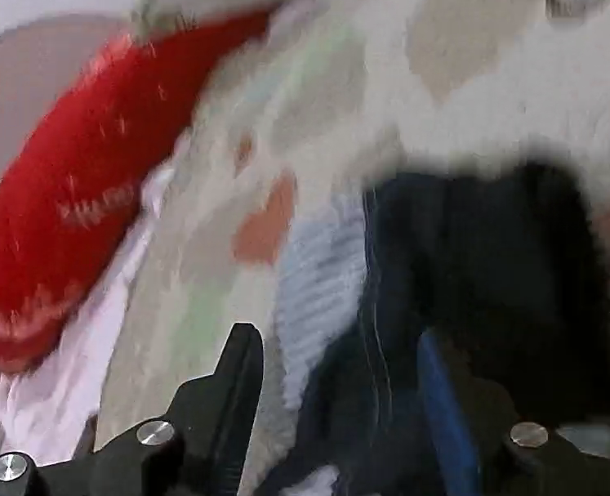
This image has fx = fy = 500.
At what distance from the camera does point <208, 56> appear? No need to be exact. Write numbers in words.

Seven hundred twenty millimetres

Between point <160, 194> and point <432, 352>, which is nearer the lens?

Point <432, 352>

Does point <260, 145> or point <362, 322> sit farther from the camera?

Point <260, 145>

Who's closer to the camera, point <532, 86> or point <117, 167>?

Point <532, 86>

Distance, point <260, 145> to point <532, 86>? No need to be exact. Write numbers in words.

Three hundred six millimetres

